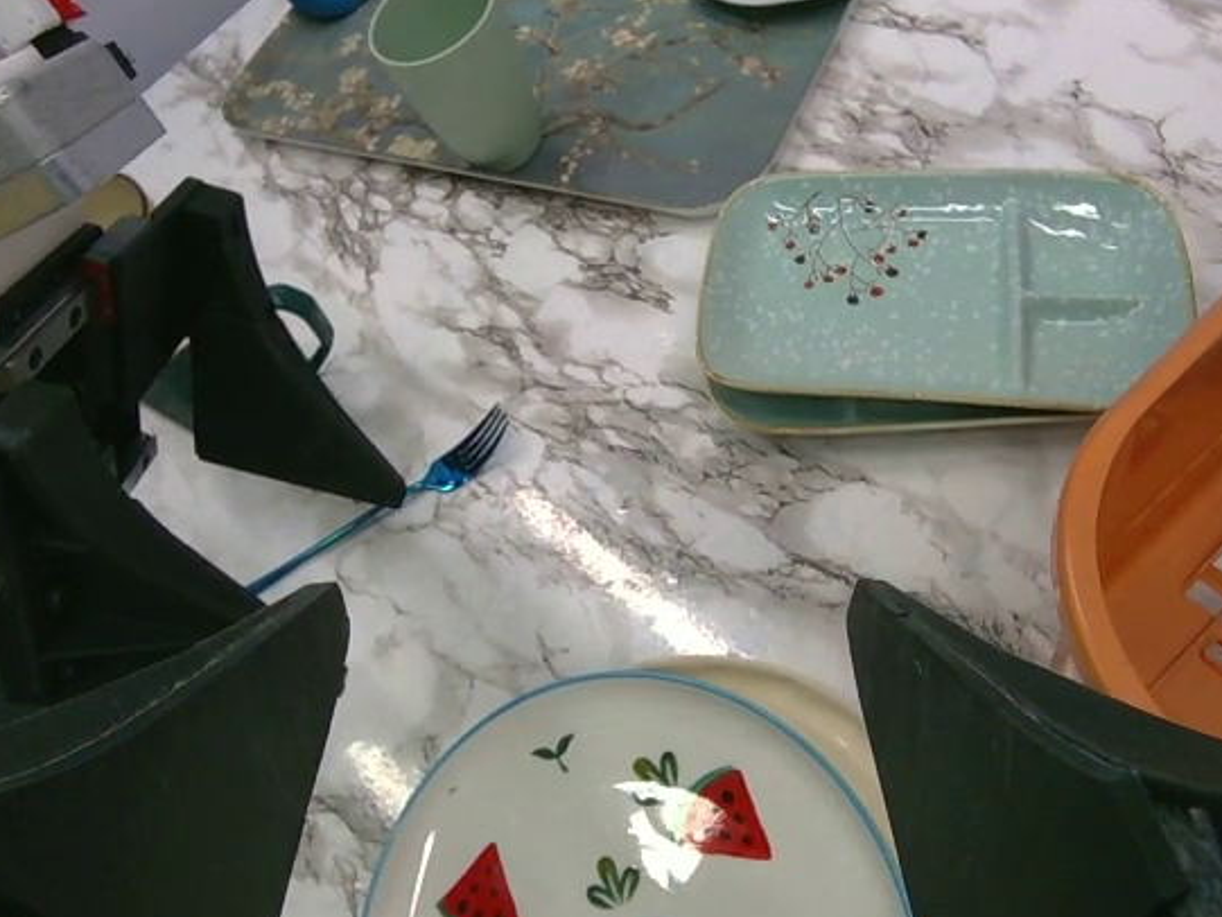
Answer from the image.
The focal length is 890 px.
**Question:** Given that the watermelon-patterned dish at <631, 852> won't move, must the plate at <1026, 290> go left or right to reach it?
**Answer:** left

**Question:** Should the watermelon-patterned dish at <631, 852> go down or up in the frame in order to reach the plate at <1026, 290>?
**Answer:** up

